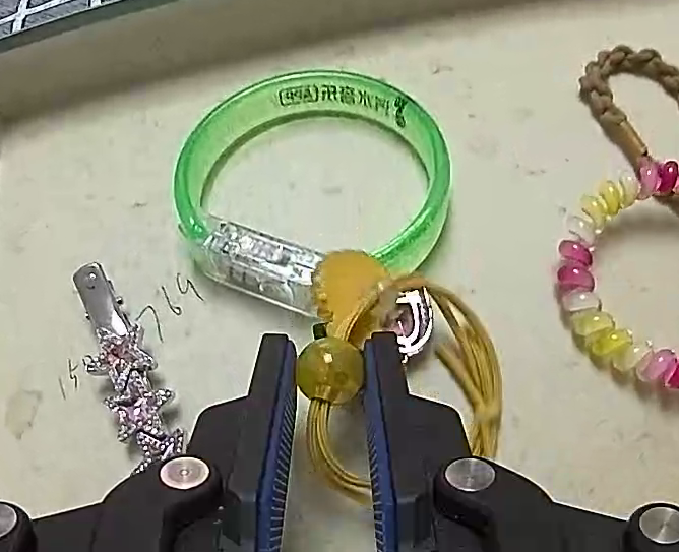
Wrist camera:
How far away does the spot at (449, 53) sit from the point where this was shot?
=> 7.9in.
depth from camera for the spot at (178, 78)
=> 8.0in.
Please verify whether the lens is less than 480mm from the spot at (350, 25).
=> Yes.
